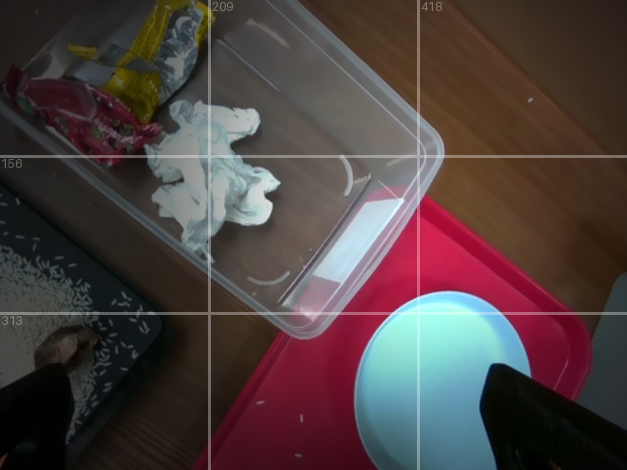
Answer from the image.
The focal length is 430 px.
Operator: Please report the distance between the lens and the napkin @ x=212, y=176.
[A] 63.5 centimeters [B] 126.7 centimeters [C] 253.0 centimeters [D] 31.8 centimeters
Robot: [D]
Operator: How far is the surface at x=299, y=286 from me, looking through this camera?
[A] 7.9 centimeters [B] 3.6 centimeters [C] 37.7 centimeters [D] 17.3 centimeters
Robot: [C]
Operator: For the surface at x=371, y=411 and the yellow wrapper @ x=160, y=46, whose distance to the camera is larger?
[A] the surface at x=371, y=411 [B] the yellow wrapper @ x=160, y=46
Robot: [A]
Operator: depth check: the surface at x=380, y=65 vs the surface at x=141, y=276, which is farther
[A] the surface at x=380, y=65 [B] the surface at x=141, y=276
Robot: [A]
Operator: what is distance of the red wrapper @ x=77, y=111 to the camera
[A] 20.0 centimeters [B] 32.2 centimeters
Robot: [B]
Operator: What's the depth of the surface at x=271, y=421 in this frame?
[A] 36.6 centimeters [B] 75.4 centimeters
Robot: [A]
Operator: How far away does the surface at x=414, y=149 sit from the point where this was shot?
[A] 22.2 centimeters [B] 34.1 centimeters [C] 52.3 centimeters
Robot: [B]
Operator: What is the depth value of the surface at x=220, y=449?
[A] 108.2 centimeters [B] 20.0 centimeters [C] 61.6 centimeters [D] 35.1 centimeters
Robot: [D]
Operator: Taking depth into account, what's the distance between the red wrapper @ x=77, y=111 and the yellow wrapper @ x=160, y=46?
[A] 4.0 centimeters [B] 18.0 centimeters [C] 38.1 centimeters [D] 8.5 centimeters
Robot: [D]
